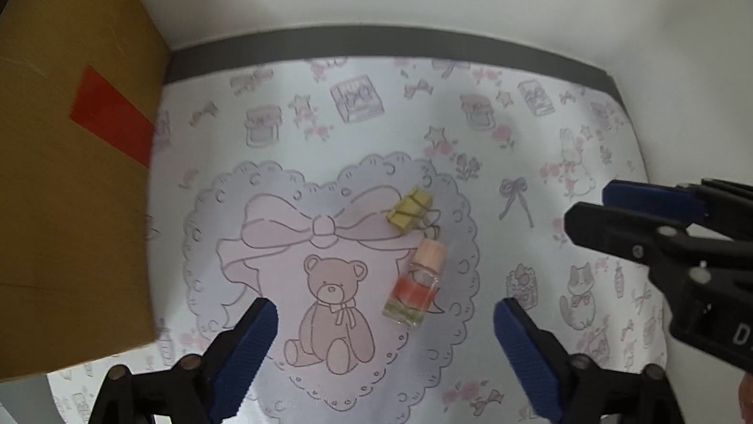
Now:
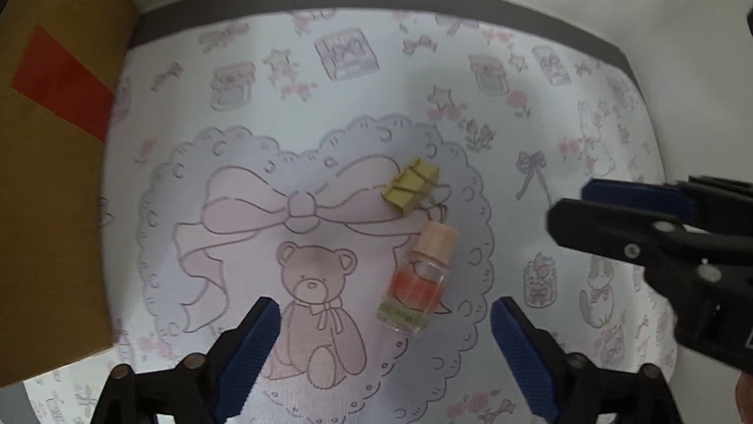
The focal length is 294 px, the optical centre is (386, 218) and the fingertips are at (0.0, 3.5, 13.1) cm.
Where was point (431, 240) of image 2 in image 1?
[425, 254]
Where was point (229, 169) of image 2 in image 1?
[264, 196]
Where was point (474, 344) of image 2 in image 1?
[463, 339]
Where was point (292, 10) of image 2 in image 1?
[310, 58]
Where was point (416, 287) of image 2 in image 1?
[415, 291]
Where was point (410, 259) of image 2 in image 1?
[410, 269]
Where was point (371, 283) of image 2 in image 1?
[379, 287]
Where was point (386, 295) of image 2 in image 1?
[390, 297]
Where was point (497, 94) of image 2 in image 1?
[484, 129]
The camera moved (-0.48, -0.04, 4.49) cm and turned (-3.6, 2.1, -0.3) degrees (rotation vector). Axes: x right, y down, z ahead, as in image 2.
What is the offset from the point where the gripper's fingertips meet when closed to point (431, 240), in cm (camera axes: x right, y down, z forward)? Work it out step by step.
In image 1: (425, 254)
Lens distortion: small
Without the rotation = (425, 254) rotated by (3.6, -2.1, 0.3) degrees = (414, 235)
Parallax in x = 414 - 431 = -17 px
Pixels from centre = 414 - 386 = 28 px
Depth = (focal length * move right - pixels from centre * move ahead) / parallax = (294 * (-0.48) - 28 * 4.49) / (-17) = (-141.12 - 125.72) / (-17) = -266.84 / (-17) = 15.7 cm
Right of the camera = (x - centre x) * depth / focal length = (431 - 386) * 15.7 / 294 = 2.4 cm
Down from the camera = (y - centre y) * depth / focal length = (240 - 218) * 15.7 / 294 = 1.2 cm
From the fingertips = (right, down, depth) - fingertips = (2.4, 1.2, 15.7) - (0.0, 3.5, 13.1) = (2.4, -2.3, 2.6) cm
Between the fingers? no
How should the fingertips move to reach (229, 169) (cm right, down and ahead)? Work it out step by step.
In image 1: (264, 196)
Lens distortion: too large to triangulate
Depth by eye: about 15.8 cm
Right of the camera: about -9.5 cm
Down from the camera: about -3.0 cm
From the fingertips = (right, down, depth) - fingertips = (-9.5, -3.0, 15.8) - (0.0, 3.5, 13.1) = (-9.5, -6.5, 2.7) cm
Between the fingers? no
